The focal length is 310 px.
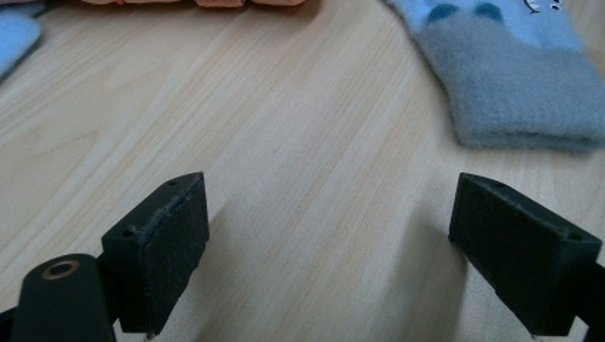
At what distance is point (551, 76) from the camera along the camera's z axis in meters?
0.121

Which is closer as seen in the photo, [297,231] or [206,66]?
[297,231]

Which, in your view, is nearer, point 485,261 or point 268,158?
point 485,261

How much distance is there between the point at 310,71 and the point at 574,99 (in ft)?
0.338

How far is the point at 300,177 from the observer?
0.378 feet

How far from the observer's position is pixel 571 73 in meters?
0.121

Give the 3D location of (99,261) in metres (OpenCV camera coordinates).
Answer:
(-0.041, 0.018, 0.062)

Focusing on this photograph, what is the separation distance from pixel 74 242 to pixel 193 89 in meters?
0.074

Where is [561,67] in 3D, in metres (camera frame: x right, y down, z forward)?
(0.103, -0.041, 0.123)

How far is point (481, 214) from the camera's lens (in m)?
0.080

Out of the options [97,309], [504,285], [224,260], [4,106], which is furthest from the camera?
[4,106]

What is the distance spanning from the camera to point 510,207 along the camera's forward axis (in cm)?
7.1

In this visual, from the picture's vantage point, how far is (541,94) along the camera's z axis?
0.381 feet

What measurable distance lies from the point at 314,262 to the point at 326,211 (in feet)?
0.060

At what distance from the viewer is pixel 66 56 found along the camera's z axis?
14.3cm

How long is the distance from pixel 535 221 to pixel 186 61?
0.142m

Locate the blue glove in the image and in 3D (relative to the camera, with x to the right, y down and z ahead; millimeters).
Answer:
(515, 86), at (82, -33, 118)

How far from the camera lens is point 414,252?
10.2cm
